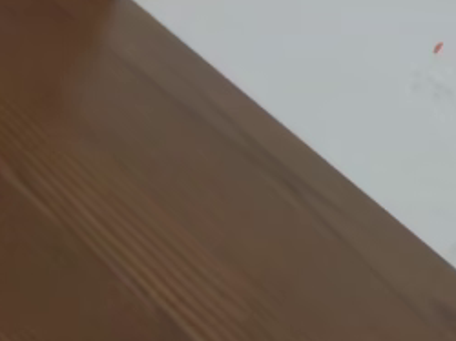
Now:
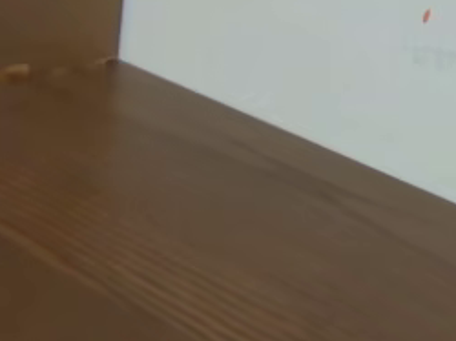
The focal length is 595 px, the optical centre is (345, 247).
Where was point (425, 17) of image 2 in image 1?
[436, 48]
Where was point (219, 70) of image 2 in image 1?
[221, 34]
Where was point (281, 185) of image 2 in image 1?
[254, 165]
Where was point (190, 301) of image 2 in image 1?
[140, 256]
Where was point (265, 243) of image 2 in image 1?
[226, 218]
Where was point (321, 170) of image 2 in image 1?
[295, 163]
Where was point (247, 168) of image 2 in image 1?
[224, 139]
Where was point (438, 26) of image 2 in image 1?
[446, 61]
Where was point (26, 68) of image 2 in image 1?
out of view
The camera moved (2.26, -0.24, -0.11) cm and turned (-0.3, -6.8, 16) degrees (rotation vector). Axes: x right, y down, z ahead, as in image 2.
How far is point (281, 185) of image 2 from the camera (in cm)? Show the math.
Same point in image 1: (254, 165)
Lens distortion: small
Corrected for the turn = (254, 165) rotated by (0.3, 6.8, -16) degrees = (305, 181)
Parallax in x = 305 - 281 = 24 px
Pixels from centre = 305 - 345 = -40 px
Depth = (focal length * move right - pixels from centre * move ahead) / parallax = (595 * 2.26 - (-40) * (-0.11)) / 24 = (1344.7 - 4.4) / 24 = 1340.3 / 24 = 55.8 cm
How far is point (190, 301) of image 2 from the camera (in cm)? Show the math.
Same point in image 1: (140, 256)
Lens distortion: small
Corrected for the turn = (140, 256) rotated by (0.3, 6.8, -16) degrees = (225, 297)
Parallax in x = 225 - 190 = 35 px
Pixels from centre = 225 - 345 = -120 px
Depth = (focal length * move right - pixels from centre * move ahead) / parallax = (595 * 2.26 - (-120) * (-0.11)) / 35 = (1344.7 - 13.2) / 35 = 1331.5 / 35 = 38.0 cm
